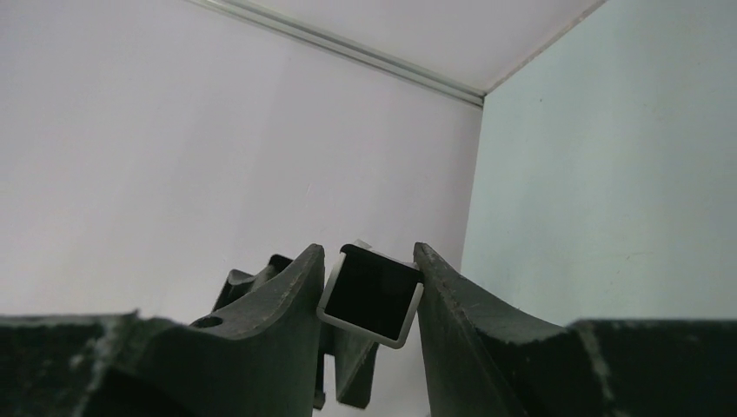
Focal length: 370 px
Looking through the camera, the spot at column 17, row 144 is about 64.0 cm away.
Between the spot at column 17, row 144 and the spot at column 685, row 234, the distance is 97.0 cm.
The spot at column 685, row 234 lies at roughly 36.3 cm from the camera.
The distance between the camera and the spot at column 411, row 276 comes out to 11.6 cm.
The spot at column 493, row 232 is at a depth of 68.1 cm.
